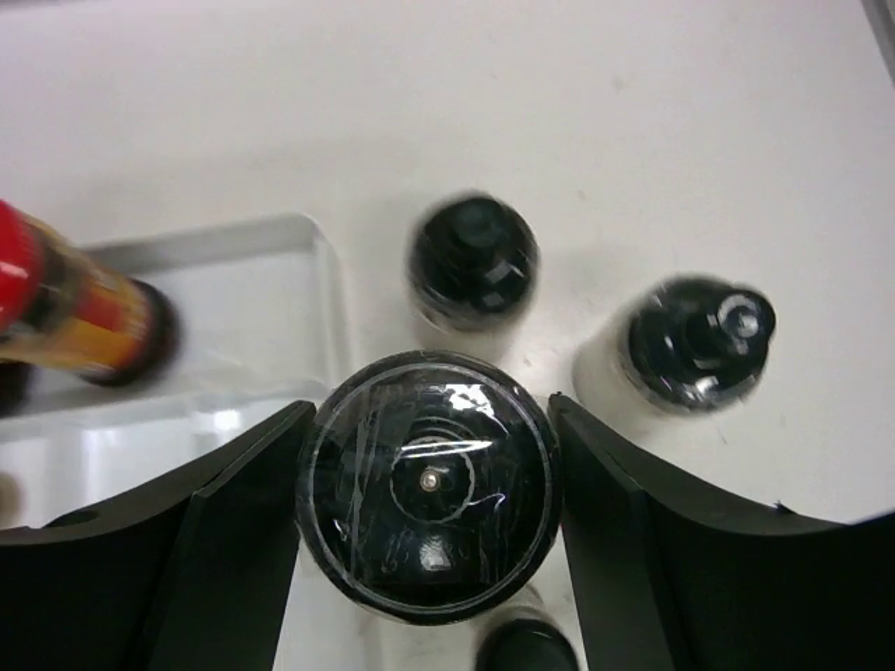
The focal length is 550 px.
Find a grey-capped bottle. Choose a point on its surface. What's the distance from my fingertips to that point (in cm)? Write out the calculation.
Where the fingertips would meet: at (431, 411), depth ≈ 14.9 cm
Grey-capped bottle: at (688, 348), depth ≈ 21.4 cm
Ahead = object depth - fingertip depth = 21.4 - 14.9 = 6.5 cm
Right of the fingertips ≈ 9.8 cm
Down from the fingertips ≈ -1.6 cm
Distance = √(ahead² + right² + down²) = √(6.5² + 9.8² + (-1.6)²) = 11.9 cm
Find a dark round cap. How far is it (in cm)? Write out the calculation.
Pixel: (430, 496)
Edges: (428, 352), (428, 624)
Size in pixels = 624 - 352 = 272 px
Real size ≈ 6.0 cm
Depth = focal length × real size / size in pixels = 550 × 6.0 / 272 = 12.1 cm
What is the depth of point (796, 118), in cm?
37.3
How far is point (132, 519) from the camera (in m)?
0.072
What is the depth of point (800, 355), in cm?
33.5
